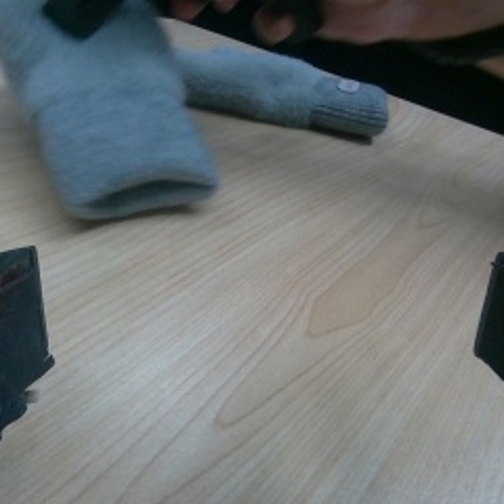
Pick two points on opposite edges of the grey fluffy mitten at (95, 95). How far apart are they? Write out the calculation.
Actual span ≈ 8.4 cm
Edge pixels: (36, 125), (173, 57)
Apparent span = √((173 - 36)² + (125 - 57)²) = 153 px
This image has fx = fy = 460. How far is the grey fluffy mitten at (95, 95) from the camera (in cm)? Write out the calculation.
Depth = focal length · actual span / apparent span = 460 · 8.4 / 153 = 25.3 cm
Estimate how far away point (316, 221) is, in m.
0.264
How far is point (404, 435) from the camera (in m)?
0.157
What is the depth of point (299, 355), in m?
0.180
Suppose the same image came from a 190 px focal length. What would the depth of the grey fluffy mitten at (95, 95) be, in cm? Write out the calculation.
Depth = focal length · actual span / apparent span = 190 · 8.4 / 153 = 10.4 cm
